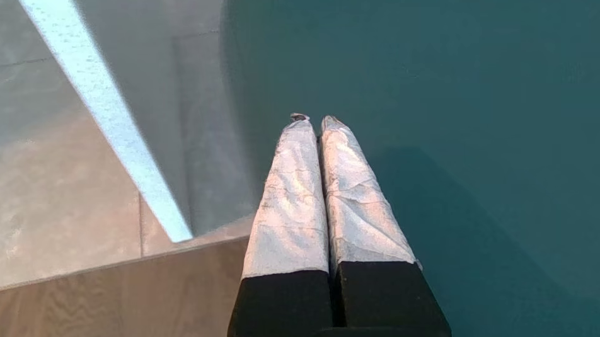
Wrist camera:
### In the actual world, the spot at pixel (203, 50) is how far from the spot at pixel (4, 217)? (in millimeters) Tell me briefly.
Just about 624 mm.

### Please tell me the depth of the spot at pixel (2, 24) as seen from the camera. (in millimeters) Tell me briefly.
1146 mm.

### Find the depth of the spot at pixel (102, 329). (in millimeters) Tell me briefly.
Maybe 715 mm.

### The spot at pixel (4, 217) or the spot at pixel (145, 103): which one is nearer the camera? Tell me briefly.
Should be the spot at pixel (145, 103).

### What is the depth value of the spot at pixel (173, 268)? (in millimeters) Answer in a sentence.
The depth is 781 mm.

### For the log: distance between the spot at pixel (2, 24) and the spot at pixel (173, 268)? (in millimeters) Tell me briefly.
Around 958 mm, point to point.

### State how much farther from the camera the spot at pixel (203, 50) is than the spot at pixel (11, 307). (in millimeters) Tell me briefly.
383 mm behind.

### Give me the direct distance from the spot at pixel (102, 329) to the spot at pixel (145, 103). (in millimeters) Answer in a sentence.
I get 420 mm.

